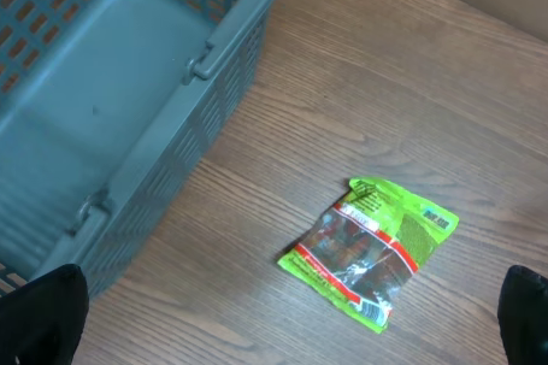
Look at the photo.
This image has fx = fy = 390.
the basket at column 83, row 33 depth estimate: 508 millimeters
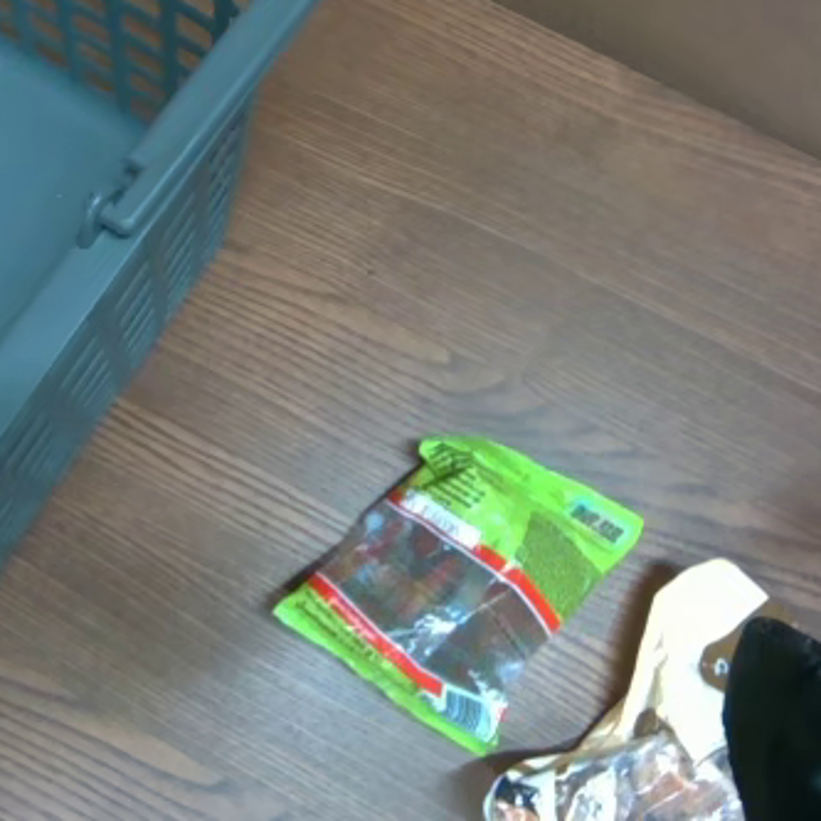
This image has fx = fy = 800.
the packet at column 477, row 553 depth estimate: 443 millimeters
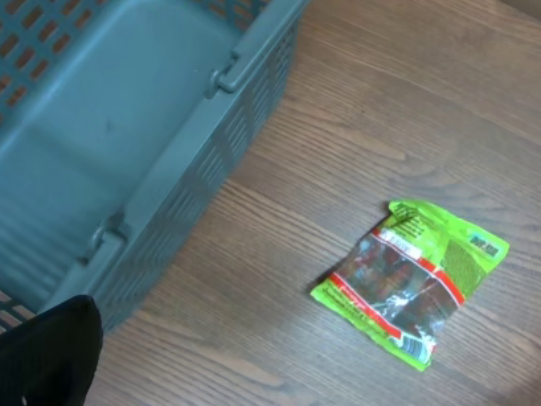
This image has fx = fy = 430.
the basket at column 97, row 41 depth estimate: 509 millimeters
